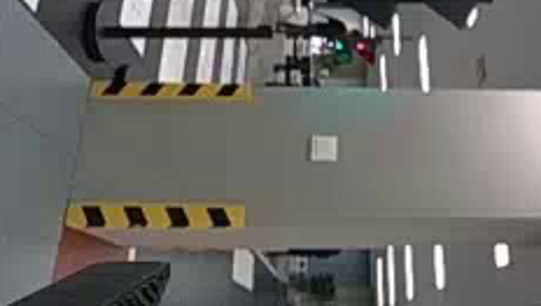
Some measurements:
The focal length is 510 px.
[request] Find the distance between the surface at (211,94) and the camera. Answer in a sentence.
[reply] In this image, the depth of the surface at (211,94) is roughly 261.5 cm.
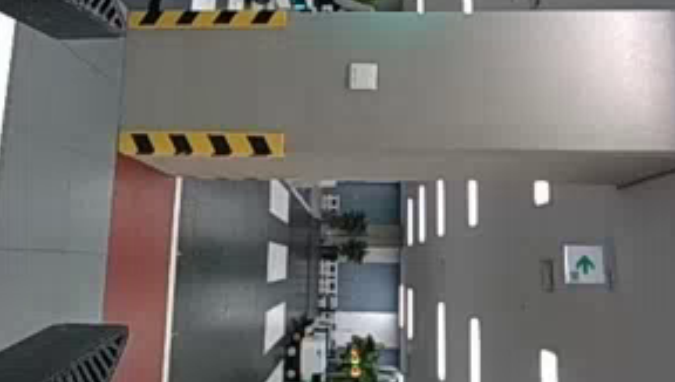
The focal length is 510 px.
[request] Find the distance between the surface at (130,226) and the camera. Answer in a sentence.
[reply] In this image, the depth of the surface at (130,226) is roughly 261.4 cm.
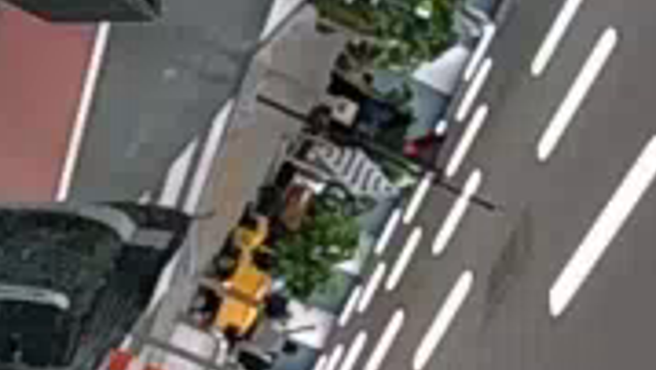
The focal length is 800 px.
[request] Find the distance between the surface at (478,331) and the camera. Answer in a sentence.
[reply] In this image, the depth of the surface at (478,331) is roughly 634.9 cm.
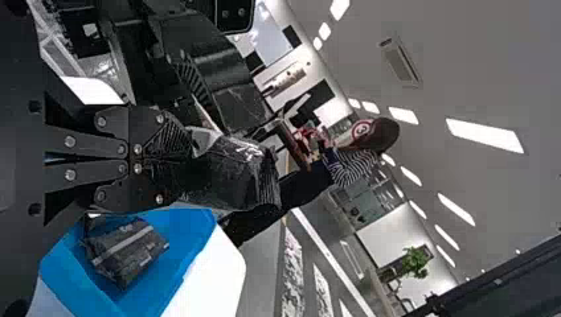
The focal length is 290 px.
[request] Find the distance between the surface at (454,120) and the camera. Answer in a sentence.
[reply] In this image, the depth of the surface at (454,120) is roughly 359.4 cm.
